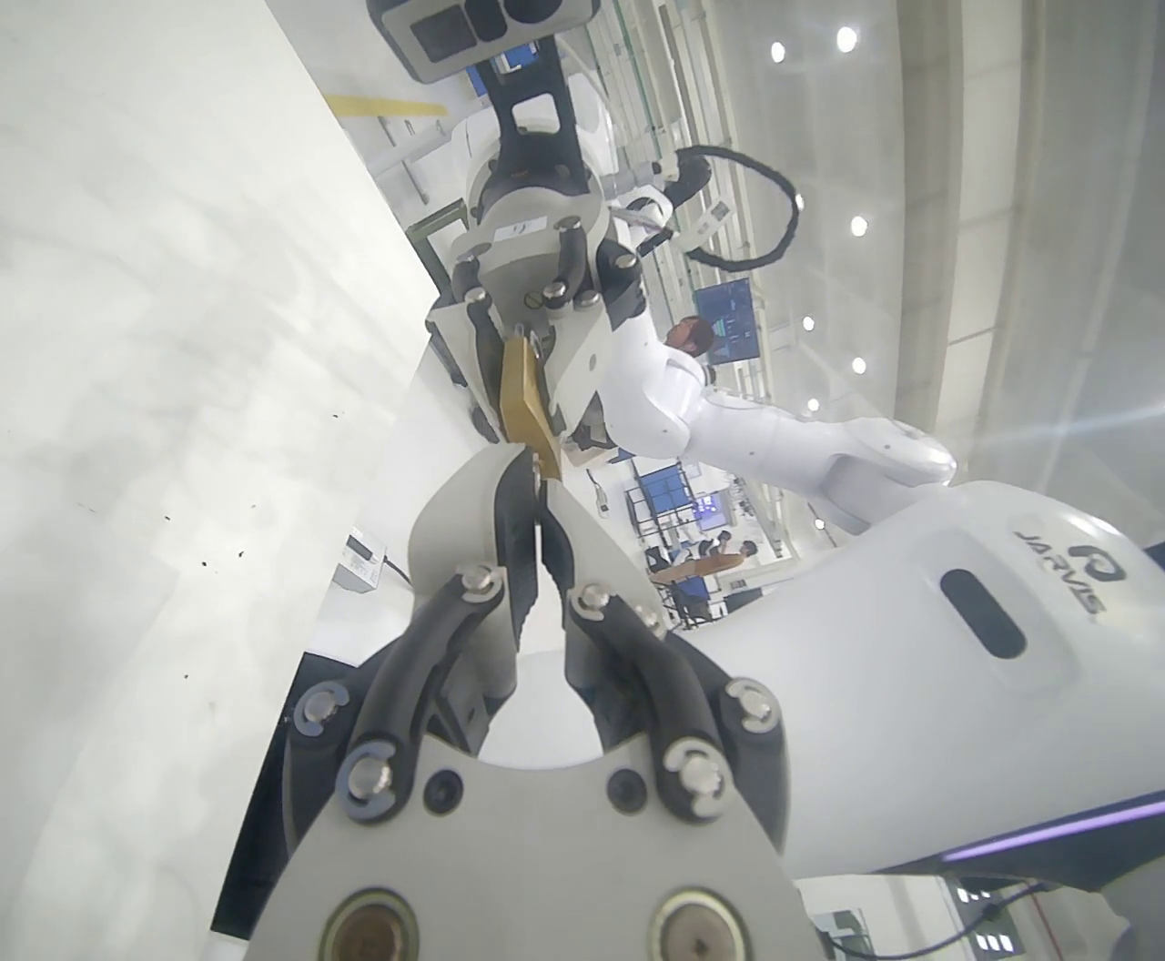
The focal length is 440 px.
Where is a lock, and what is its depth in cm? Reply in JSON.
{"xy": [518, 399], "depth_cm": 12.4}
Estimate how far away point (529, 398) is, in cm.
12.7
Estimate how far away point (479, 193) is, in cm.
22.0
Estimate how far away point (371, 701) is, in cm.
6.9
